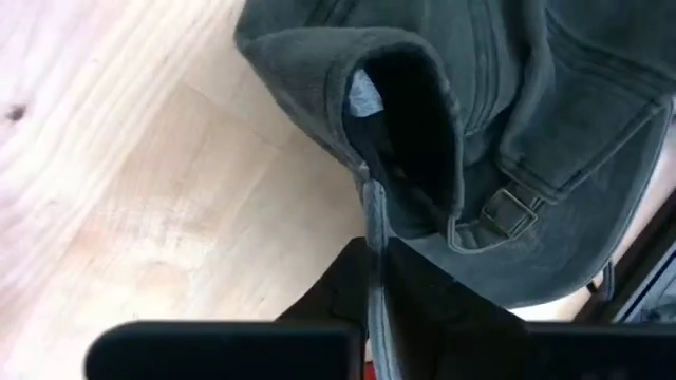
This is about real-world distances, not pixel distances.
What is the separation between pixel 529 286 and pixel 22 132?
0.238m

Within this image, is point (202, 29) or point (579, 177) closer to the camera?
point (202, 29)

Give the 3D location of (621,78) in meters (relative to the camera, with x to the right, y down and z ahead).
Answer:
(0.144, -0.058, 0.171)

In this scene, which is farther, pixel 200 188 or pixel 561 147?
pixel 561 147

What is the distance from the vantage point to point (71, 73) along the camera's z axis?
0.400 feet

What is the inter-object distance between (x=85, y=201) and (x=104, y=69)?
5.2cm

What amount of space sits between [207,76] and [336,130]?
0.233ft

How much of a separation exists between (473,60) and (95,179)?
175 mm

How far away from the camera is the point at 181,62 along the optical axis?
0.434 ft

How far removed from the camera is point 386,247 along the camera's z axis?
0.094 m

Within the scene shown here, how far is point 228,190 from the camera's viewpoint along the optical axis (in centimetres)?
15.1

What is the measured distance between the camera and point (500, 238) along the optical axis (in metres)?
0.179

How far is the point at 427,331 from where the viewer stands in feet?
0.207

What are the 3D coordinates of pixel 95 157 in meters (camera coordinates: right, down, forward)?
(-0.096, -0.013, 0.131)

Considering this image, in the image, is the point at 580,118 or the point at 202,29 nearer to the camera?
the point at 202,29

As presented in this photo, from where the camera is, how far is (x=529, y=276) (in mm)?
183

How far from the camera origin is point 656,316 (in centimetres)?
25.3

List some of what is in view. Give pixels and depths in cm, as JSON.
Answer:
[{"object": "dark grey-green cotton cap", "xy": [507, 138], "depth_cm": 17.9}]
